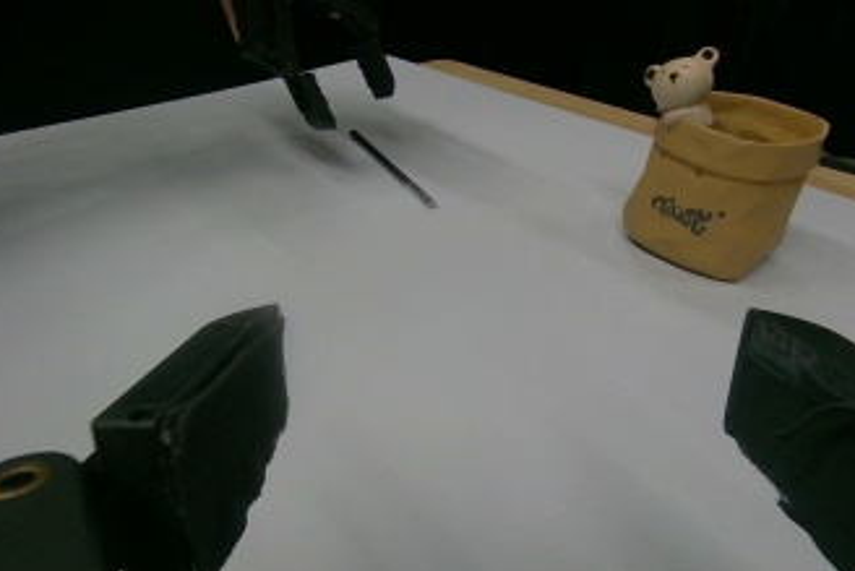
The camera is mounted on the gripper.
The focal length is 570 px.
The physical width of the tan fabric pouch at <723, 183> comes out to 7.3 cm.
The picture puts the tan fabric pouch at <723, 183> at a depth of 27.2 cm.
